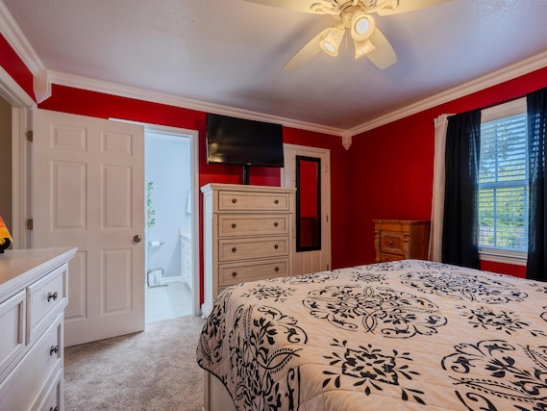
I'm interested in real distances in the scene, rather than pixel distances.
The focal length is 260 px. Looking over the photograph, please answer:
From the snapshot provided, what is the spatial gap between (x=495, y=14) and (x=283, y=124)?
2.43 meters

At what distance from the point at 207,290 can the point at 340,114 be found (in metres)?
2.77

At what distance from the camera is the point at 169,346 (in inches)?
91.4

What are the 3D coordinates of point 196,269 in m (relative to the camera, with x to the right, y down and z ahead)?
(-0.90, 0.75, 3.09)

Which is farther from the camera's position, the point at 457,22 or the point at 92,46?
the point at 92,46

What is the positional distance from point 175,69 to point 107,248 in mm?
1788

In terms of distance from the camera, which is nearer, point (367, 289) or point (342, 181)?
point (367, 289)

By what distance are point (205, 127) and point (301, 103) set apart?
1195 mm

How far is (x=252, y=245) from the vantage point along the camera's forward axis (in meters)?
2.83

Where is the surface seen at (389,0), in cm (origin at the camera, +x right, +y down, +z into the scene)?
(60, -104, 130)

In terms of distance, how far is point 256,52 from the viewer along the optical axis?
7.08 feet

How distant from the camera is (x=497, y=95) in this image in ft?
8.07

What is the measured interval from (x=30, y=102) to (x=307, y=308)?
9.31 feet

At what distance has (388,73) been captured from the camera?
245 cm

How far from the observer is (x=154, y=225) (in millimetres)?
4794

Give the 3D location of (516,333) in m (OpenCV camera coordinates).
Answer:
(0.79, 0.42, 0.82)

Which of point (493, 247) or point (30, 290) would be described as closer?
point (30, 290)

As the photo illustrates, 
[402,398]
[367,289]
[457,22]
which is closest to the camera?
[402,398]

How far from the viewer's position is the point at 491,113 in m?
2.47

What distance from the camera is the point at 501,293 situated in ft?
4.02

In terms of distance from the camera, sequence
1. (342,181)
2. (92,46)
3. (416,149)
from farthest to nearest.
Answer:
1. (342,181)
2. (416,149)
3. (92,46)

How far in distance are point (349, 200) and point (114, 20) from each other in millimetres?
3562

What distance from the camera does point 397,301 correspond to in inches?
44.2
